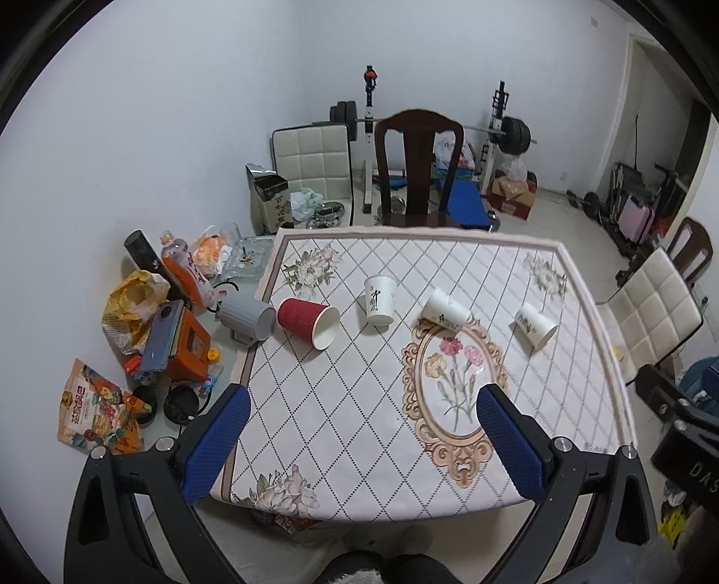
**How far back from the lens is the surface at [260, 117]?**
102.0 cm.

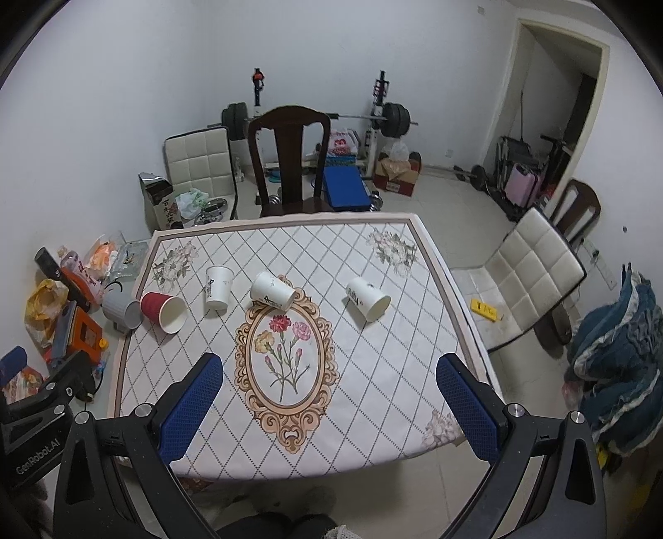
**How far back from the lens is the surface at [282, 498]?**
79.1 cm.

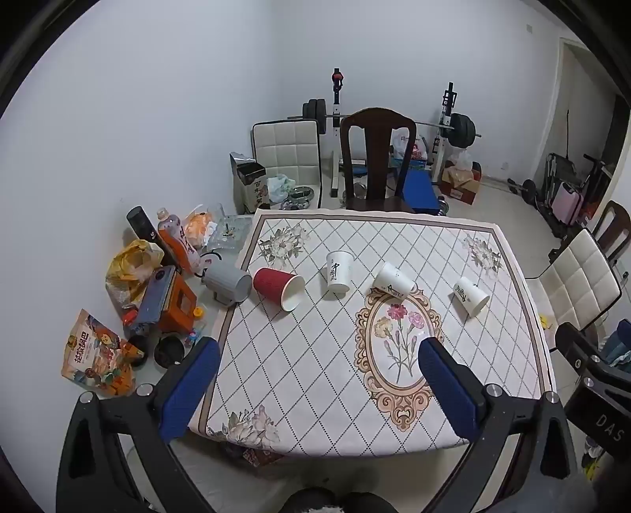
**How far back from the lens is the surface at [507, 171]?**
209.2 cm.

